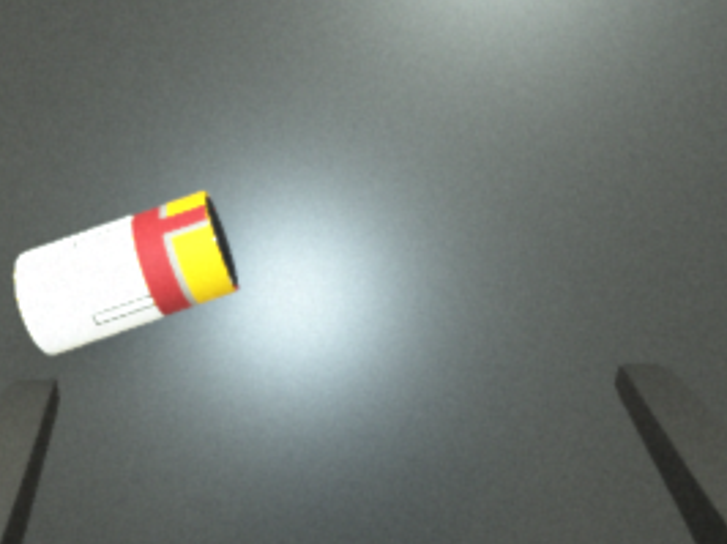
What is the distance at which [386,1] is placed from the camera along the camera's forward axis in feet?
0.861

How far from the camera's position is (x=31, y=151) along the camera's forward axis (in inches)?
10.09

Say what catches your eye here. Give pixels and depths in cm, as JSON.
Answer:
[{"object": "battery", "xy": [124, 274], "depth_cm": 22.3}]

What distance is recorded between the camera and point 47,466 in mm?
253

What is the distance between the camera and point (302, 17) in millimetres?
261

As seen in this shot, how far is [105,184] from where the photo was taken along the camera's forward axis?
10.11 inches
